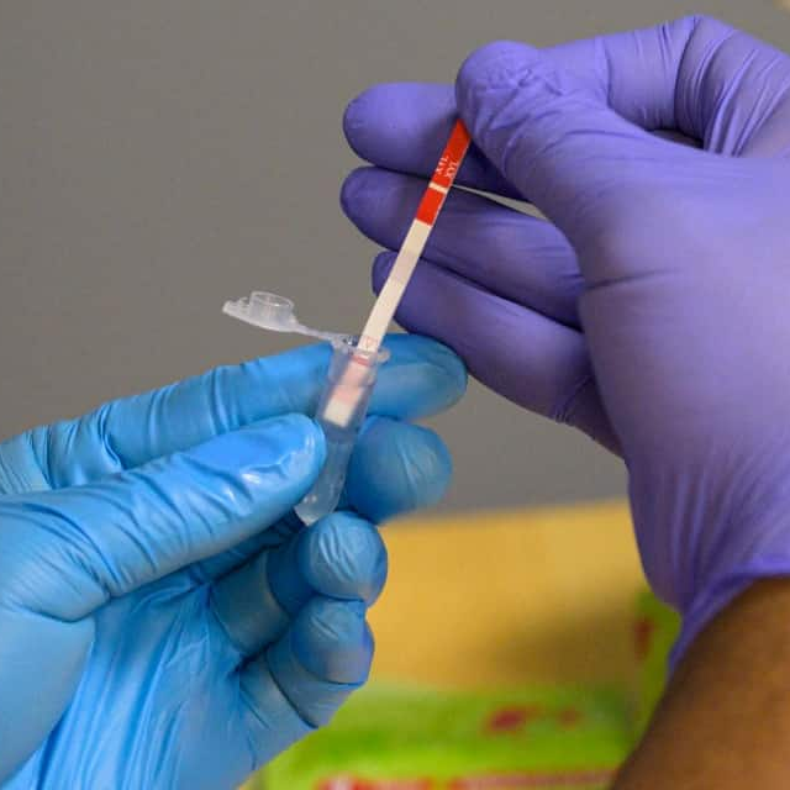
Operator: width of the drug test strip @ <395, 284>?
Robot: 0.4 centimeters
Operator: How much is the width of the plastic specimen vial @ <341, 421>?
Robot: 1.0 centimeters
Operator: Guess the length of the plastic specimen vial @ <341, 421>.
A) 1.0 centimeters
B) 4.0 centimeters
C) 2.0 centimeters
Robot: B
